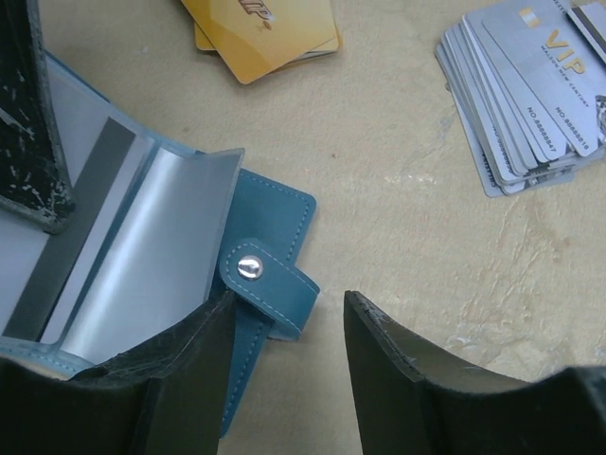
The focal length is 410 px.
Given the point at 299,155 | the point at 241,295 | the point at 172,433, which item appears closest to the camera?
the point at 172,433

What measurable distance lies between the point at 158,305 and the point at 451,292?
0.127 meters

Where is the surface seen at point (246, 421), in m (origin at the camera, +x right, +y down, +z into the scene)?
(-0.022, 0.077, 0.161)

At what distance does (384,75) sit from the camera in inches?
8.24

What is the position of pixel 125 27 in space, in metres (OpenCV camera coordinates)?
(-0.083, -0.093, 0.190)

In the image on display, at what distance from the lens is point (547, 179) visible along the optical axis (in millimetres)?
210

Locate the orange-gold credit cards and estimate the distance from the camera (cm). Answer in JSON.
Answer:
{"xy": [264, 24], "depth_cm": 19.0}

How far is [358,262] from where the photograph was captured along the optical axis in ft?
0.605

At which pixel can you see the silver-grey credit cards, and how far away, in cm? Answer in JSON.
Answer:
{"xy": [525, 94], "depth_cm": 20.3}

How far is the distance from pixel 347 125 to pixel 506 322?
4.65 inches

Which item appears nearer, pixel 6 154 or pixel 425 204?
pixel 6 154

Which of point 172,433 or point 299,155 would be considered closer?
point 172,433

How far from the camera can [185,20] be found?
0.196 metres

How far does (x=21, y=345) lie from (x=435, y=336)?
6.39 inches

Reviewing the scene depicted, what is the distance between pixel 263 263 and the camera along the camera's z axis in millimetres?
149

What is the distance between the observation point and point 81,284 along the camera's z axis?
0.151m

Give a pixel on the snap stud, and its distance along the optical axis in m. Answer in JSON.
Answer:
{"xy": [249, 270], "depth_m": 0.146}

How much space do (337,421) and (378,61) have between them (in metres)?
0.171

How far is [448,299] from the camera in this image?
18.8 centimetres

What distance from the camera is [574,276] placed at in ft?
0.665
